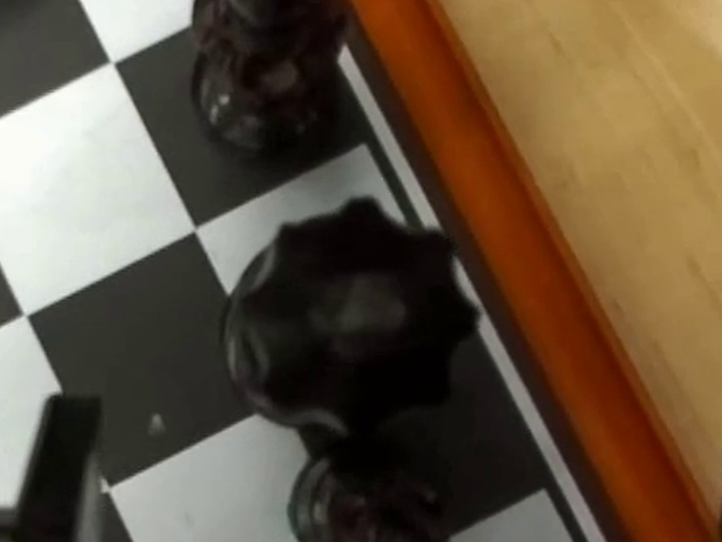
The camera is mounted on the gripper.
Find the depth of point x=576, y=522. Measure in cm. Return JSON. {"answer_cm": 24.0}
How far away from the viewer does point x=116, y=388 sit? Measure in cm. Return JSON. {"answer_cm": 23.2}
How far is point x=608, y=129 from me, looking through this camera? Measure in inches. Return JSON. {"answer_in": 10.7}
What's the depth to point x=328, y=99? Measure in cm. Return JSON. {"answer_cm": 24.1}
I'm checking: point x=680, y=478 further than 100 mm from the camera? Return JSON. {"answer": true}
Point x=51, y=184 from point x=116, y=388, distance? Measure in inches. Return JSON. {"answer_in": 1.8}
